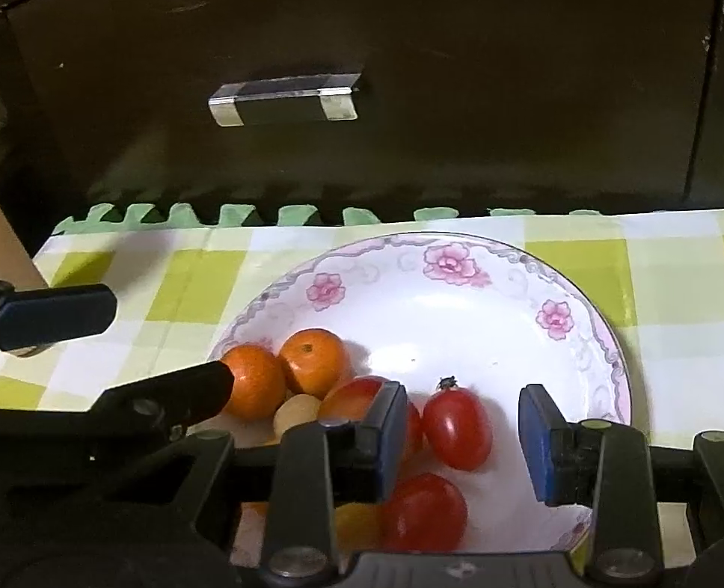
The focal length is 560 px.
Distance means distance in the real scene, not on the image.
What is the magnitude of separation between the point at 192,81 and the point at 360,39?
0.380 ft

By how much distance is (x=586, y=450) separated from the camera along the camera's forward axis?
9.5cm

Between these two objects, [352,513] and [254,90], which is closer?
[352,513]

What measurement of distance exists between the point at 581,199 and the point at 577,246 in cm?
3.7

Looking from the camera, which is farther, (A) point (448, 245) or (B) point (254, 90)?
(B) point (254, 90)

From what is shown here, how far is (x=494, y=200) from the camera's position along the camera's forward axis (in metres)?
0.324

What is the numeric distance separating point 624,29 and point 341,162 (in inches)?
7.15

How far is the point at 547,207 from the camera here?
0.316 metres

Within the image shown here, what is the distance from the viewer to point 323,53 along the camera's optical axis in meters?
0.284

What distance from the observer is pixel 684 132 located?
0.251 metres

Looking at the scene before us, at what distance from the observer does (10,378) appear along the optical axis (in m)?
0.322

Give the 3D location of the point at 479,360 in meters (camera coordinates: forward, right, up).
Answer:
(0.252, 0.054, -0.031)

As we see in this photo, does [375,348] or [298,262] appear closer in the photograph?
[375,348]

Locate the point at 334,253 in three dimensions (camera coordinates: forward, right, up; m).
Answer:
(0.283, -0.014, 0.020)

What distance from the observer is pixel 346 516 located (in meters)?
0.196

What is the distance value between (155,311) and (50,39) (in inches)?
8.29

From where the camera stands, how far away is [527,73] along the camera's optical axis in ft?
0.849

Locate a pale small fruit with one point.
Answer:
[299,414]

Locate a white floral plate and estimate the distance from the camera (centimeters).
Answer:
[494,302], 26.1 centimeters
